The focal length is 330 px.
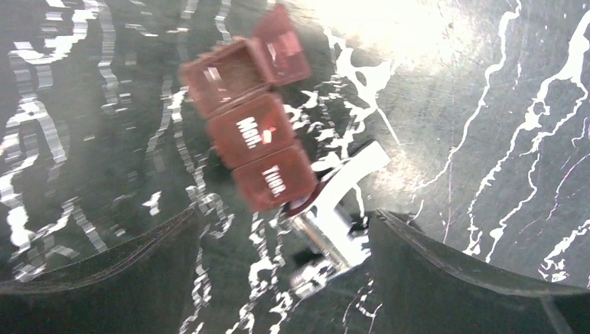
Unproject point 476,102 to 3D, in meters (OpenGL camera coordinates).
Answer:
(0.096, 0.034, -0.178)

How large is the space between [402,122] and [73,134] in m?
0.19

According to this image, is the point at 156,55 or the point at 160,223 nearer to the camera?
the point at 156,55

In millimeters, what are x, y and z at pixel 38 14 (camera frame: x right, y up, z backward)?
(-137, 82, -174)

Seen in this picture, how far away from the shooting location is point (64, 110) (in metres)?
0.19

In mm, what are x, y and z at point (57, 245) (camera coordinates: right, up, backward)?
(-168, -55, -226)

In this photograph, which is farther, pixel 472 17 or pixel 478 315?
pixel 472 17

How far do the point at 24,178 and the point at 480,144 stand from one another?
28.0 cm

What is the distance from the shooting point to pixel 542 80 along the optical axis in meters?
0.17

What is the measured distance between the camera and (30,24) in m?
0.18

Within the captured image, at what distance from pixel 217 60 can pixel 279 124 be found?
0.04m

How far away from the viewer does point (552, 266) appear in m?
0.21

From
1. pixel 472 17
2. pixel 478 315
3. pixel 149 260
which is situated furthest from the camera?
pixel 472 17

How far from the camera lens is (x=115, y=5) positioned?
0.17 metres

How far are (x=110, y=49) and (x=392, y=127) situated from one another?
0.16m

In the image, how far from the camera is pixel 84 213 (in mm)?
216

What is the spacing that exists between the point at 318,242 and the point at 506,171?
11.4 cm

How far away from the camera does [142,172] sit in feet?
0.67

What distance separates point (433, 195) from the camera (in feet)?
0.65

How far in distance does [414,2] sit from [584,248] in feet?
0.59

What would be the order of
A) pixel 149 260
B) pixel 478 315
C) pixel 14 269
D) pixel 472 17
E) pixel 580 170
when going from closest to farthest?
pixel 478 315, pixel 149 260, pixel 472 17, pixel 580 170, pixel 14 269

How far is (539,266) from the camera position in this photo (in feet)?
0.69

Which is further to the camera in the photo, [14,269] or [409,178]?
[14,269]
